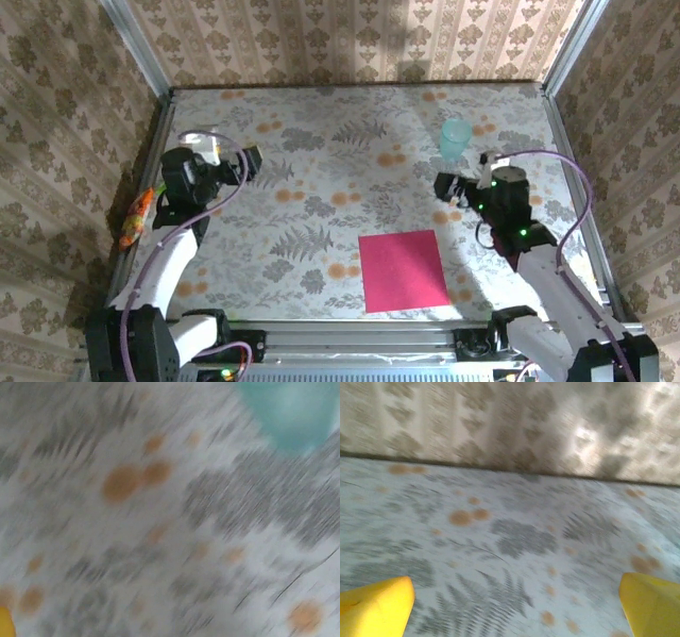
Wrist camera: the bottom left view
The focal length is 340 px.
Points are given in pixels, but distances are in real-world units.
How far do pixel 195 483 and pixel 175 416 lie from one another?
0.09m

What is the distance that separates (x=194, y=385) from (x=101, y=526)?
185 millimetres

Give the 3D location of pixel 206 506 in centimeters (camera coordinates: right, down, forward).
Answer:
(3.2, -0.3, 29.6)

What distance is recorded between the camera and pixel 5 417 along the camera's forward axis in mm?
521

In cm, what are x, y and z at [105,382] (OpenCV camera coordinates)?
(-8.7, -17.1, 44.9)

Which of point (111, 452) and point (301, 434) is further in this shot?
point (111, 452)

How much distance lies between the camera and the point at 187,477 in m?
0.32

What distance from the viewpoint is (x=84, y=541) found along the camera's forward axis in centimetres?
33.9

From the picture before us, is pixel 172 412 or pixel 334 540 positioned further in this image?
pixel 172 412

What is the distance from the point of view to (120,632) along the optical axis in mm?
279

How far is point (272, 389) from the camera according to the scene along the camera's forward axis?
0.20 m

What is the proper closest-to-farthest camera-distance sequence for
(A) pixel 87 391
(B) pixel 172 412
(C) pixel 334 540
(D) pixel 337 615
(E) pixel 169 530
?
(D) pixel 337 615 < (C) pixel 334 540 < (E) pixel 169 530 < (B) pixel 172 412 < (A) pixel 87 391

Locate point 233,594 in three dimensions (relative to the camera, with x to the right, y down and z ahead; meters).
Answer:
(0.047, 0.062, 0.253)

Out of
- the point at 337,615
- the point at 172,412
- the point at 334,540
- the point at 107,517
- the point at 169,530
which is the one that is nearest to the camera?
the point at 337,615

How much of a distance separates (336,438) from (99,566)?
9.20 inches

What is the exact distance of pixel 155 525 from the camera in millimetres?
311

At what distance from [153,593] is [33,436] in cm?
30.5

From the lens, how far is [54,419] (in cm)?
46.0

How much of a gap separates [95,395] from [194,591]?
0.30 m

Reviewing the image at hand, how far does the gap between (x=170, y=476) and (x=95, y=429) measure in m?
0.14

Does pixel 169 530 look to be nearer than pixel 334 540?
No

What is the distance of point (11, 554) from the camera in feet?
1.23

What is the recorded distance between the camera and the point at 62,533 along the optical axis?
0.36 meters
